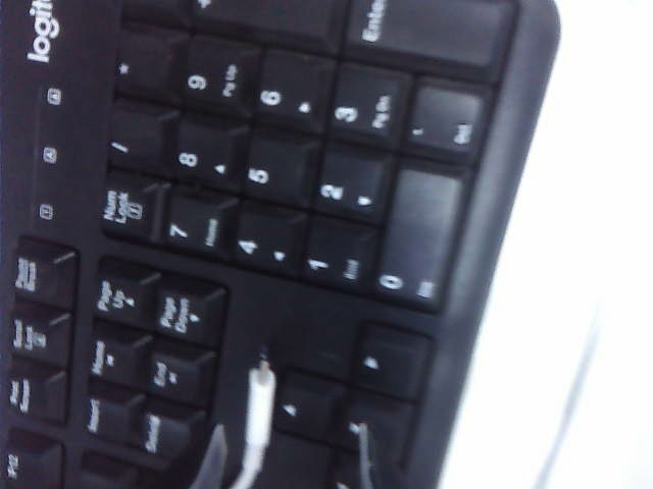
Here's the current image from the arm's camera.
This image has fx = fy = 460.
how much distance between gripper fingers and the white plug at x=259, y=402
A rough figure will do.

1 in

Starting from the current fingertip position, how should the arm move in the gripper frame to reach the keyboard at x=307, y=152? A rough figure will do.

Right by 0 in, up by 2 in, forward by 2 in

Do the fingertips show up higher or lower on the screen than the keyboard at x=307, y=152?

Lower

